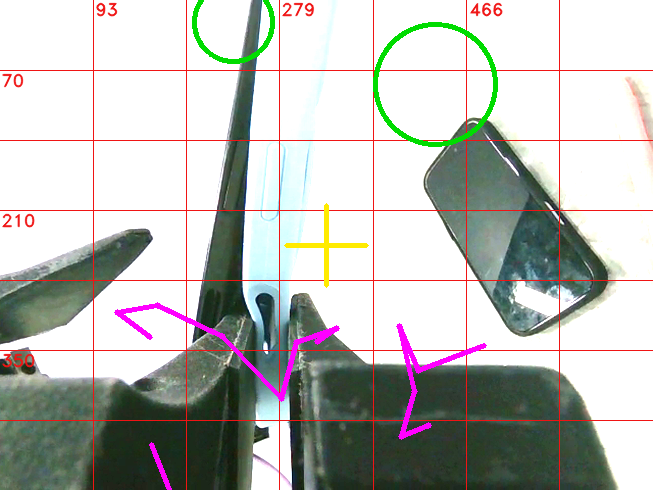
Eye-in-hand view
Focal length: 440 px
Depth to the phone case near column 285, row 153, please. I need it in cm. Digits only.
9.0
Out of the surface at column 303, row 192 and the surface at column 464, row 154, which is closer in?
surface at column 303, row 192
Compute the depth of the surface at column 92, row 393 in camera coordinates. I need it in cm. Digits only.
3.3
